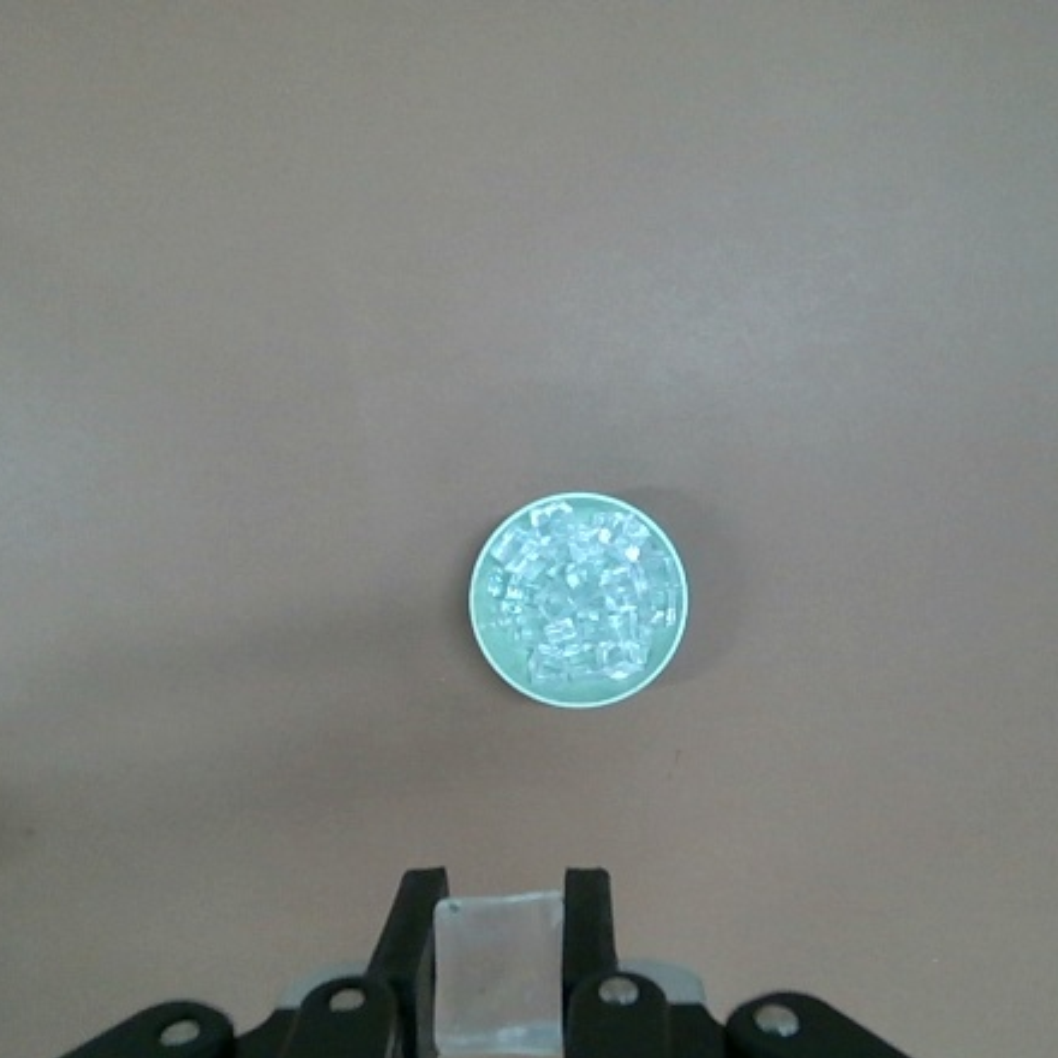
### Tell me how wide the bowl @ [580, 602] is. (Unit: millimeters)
Roughly 135 millimeters.

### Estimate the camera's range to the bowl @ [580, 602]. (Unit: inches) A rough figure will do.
Roughly 23 inches.

